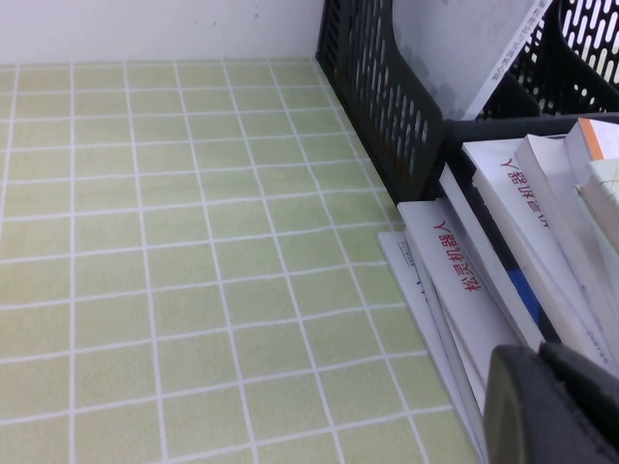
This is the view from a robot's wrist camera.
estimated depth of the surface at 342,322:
410 mm
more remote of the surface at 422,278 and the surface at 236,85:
the surface at 236,85
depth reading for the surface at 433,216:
457 mm
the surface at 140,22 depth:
582 mm
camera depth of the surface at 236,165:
513 mm
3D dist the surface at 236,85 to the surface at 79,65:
153 mm
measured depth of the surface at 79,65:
585 mm
